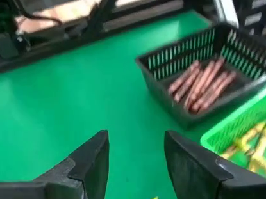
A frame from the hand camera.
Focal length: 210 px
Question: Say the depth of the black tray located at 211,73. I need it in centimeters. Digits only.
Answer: 30.7

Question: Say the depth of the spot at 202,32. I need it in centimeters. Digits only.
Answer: 30.4

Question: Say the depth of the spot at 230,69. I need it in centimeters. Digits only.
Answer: 32.0

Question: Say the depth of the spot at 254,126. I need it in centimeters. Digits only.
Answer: 25.2

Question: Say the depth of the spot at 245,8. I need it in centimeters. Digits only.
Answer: 47.1

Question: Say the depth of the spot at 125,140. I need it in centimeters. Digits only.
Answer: 26.1

